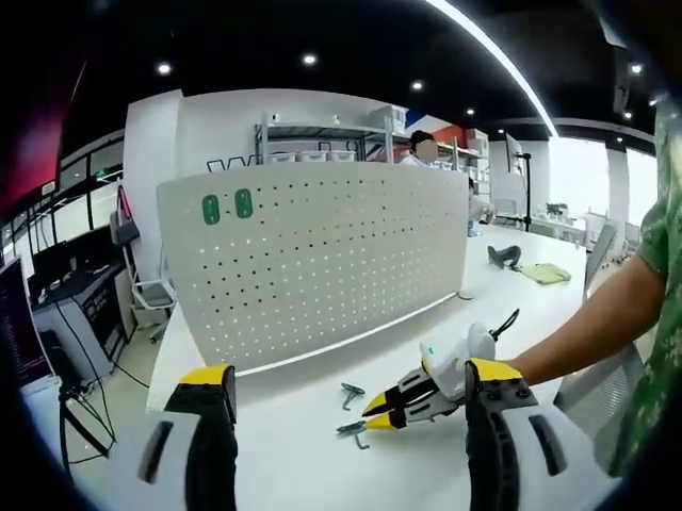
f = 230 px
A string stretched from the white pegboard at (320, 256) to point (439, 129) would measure 4.546 metres.
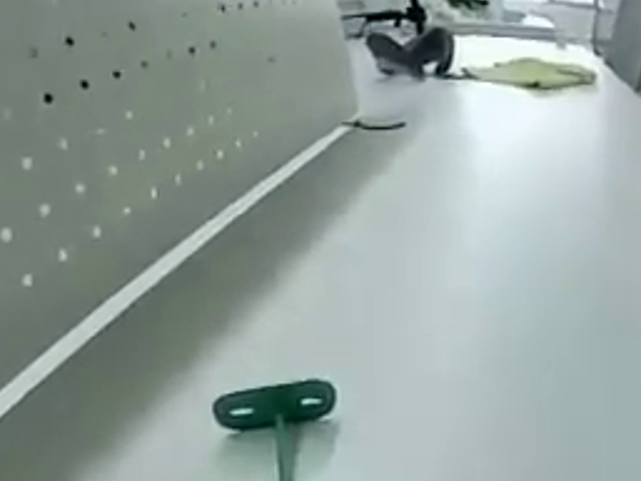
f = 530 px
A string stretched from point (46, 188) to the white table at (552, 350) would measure 0.247 metres.
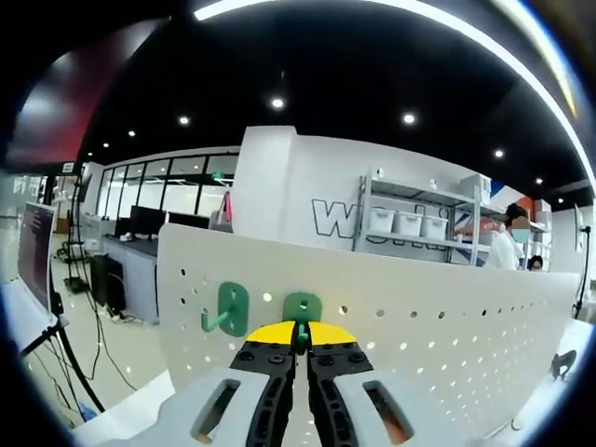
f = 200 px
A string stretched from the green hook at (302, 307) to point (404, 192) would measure 2.383 metres.
